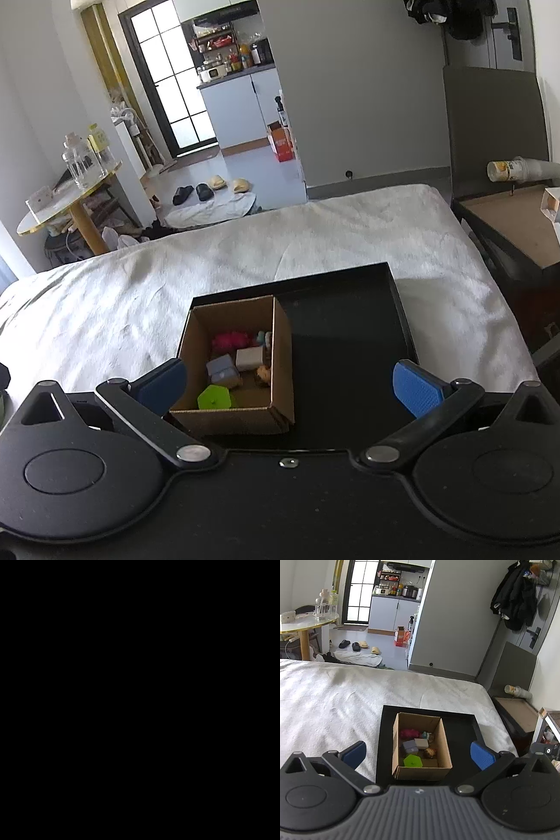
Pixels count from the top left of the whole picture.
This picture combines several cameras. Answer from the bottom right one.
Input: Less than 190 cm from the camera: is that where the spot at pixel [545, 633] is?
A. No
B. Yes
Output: B
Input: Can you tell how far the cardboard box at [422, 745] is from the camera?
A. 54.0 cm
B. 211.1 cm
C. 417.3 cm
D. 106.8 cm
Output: A
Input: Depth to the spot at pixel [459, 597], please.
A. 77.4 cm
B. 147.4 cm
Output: B
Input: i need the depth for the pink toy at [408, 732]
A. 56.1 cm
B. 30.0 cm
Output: A
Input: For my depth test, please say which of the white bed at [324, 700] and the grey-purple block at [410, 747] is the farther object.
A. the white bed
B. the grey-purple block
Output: A
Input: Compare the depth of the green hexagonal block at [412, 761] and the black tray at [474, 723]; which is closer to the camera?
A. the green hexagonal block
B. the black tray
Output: A
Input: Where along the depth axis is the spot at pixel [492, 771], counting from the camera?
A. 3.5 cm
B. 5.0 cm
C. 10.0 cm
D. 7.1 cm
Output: D
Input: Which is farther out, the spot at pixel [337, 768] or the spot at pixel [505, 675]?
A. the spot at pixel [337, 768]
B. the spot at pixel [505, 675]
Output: B
